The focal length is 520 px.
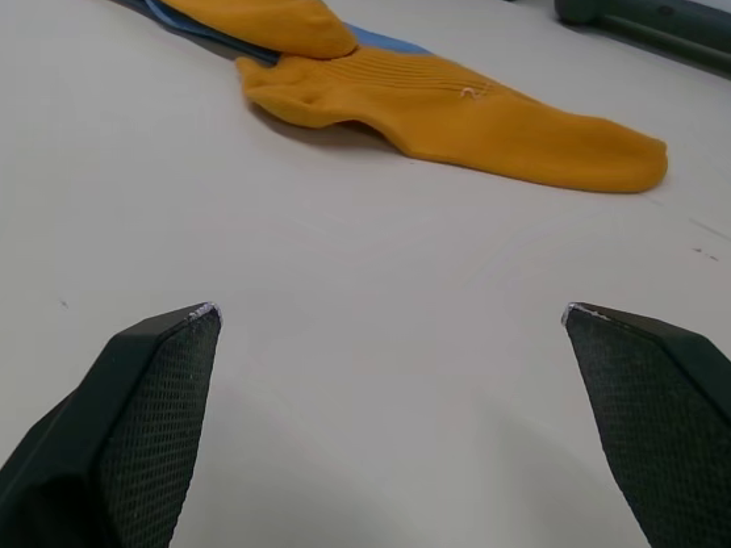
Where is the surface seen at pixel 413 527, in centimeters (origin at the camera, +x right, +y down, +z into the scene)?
(1.1, 5.7, 11.7)

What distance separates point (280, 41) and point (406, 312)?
0.548 ft

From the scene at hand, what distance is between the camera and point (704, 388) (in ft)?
0.218

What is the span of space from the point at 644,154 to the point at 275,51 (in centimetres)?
19.3

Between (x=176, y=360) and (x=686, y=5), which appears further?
(x=686, y=5)

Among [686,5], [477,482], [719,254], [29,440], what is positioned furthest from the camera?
[686,5]

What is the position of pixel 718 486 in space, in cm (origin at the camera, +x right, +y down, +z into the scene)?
(4.2, 2.6, 6.3)

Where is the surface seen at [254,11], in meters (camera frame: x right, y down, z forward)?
(-0.057, -0.134, 0.259)

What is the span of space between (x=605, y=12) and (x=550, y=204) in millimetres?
265

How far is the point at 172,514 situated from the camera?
7.6 cm

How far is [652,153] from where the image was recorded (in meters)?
0.253

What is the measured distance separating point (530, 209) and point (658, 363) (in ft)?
0.511

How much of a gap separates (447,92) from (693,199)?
0.133 metres

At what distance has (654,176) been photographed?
0.831 ft

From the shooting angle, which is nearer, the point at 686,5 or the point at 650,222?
the point at 650,222

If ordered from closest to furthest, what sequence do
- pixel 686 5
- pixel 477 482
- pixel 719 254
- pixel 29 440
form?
1. pixel 29 440
2. pixel 477 482
3. pixel 719 254
4. pixel 686 5

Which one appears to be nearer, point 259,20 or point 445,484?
point 445,484

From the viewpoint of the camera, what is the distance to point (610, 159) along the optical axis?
0.820 ft

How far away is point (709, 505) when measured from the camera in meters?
0.064

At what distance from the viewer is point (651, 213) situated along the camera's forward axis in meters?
0.240

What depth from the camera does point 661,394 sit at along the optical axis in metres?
0.073

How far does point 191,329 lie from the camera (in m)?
0.087

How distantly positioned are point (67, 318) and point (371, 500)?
0.095 meters
